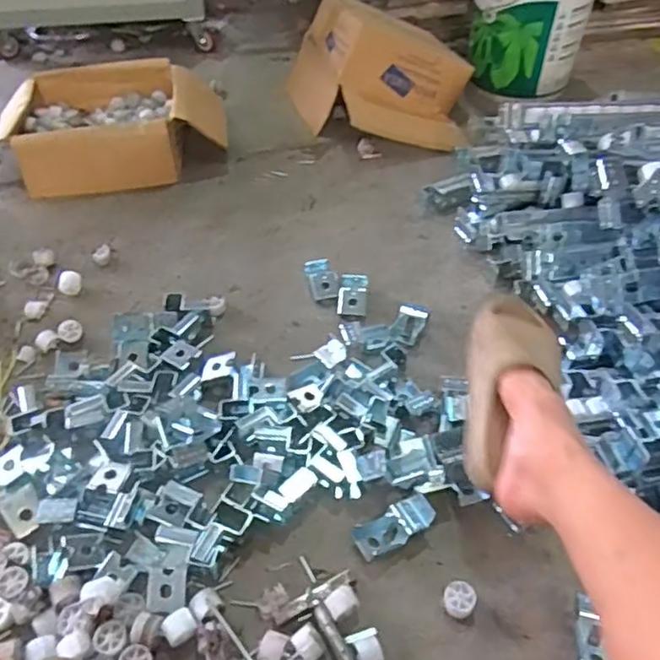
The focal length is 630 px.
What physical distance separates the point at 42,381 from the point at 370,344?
1.652 feet

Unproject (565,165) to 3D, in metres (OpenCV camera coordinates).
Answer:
(0.417, -0.290, 1.112)

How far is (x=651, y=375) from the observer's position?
84.8 cm

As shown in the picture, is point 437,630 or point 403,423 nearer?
point 437,630

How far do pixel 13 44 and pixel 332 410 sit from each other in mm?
1597

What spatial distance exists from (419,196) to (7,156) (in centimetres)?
91.2

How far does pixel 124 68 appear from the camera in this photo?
4.848 ft

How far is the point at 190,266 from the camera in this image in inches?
46.07

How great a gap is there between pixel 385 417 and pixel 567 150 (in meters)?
0.575

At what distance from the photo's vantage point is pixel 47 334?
40.34 inches

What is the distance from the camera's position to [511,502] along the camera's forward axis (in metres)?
0.665

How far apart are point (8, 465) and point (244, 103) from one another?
1147 mm

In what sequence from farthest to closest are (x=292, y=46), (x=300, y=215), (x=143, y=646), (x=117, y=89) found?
(x=292, y=46), (x=117, y=89), (x=300, y=215), (x=143, y=646)

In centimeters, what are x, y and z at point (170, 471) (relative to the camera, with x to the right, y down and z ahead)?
(-21.4, 18.9, 84.1)

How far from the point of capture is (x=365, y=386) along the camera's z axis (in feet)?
3.036

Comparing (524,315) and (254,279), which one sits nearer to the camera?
(524,315)

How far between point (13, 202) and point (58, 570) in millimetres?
848

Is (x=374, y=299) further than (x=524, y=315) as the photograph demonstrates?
Yes

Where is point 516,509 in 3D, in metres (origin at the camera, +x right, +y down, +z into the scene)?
(0.196, 0.188, 0.659)

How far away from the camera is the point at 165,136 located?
1304 mm

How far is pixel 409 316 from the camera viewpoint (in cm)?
104.5

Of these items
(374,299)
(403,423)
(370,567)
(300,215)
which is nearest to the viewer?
(370,567)

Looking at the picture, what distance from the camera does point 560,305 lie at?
3.206ft
